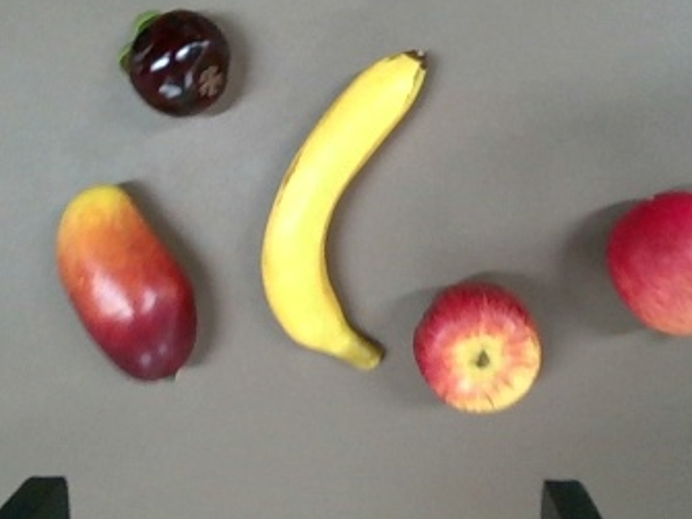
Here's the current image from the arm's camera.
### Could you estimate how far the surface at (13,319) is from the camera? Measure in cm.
roughly 52.8 cm

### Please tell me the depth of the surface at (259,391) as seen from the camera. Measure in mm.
roughly 519 mm

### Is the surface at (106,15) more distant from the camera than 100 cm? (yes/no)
no

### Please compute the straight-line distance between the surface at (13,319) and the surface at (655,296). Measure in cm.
roughly 39.6 cm

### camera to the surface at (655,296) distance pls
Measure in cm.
roughly 42.0 cm

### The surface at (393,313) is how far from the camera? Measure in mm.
roughly 503 mm

